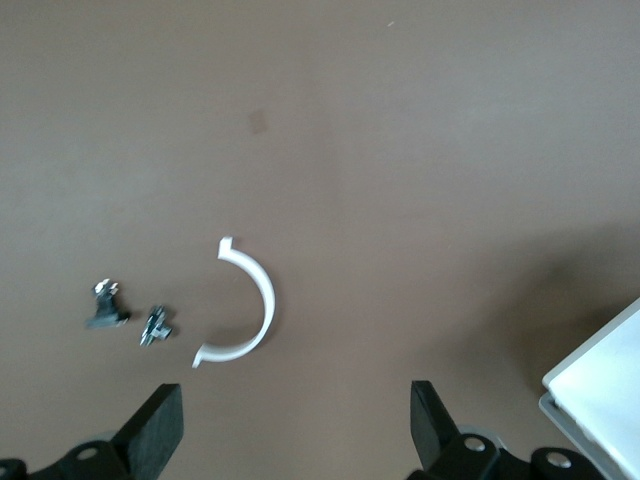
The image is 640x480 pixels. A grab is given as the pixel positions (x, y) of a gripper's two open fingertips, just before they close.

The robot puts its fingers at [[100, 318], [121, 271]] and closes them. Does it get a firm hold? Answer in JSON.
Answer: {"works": false, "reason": "finger_hits_object"}

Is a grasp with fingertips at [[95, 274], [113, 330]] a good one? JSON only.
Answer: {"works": true}

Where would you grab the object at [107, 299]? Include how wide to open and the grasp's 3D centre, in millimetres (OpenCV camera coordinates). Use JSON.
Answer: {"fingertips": [[104, 273], [112, 330]], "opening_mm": 89, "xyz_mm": [-320, 87, 572]}

